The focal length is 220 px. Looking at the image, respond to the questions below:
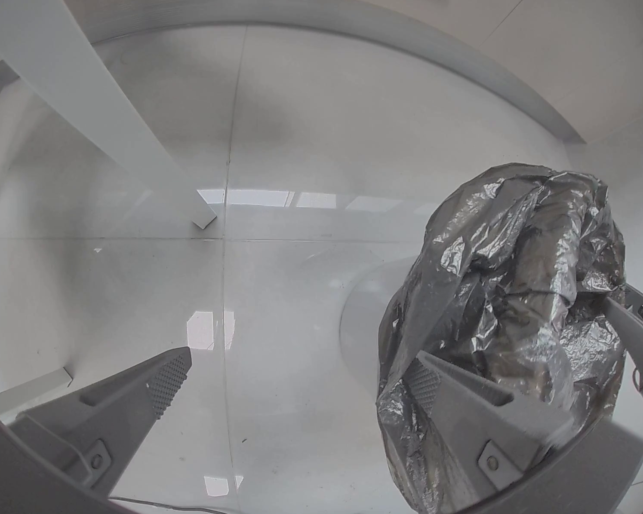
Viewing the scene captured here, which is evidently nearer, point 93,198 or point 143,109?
point 93,198

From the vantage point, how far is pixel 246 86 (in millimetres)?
289

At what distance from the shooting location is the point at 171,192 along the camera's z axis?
14.0 cm

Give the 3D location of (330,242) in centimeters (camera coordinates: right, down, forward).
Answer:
(1.2, -2.0, 29.7)

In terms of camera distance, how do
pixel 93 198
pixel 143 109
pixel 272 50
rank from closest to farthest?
pixel 93 198 → pixel 143 109 → pixel 272 50

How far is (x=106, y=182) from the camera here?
21.6 cm

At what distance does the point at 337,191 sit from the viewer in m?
0.31

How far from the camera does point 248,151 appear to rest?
28.0cm

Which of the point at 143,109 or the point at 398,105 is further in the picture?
the point at 398,105

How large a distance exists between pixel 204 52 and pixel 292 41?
0.17m

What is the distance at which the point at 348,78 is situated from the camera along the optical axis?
0.34 metres

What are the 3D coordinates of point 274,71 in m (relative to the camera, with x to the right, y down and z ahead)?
(-0.071, -0.321, 0.305)

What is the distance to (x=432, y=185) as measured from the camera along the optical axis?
1.174 ft

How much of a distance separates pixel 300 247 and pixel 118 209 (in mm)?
257

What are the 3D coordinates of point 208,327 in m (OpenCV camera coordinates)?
(-0.136, 0.088, 0.245)

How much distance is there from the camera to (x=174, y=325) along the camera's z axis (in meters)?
0.23

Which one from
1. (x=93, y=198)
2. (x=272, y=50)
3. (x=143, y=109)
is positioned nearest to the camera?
(x=93, y=198)

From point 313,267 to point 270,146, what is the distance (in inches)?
7.11

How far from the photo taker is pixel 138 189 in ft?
0.76

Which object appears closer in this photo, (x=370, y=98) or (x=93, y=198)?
(x=93, y=198)

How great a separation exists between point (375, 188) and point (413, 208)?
0.238 feet

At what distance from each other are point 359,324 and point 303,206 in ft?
0.57

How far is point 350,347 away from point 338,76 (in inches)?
17.76
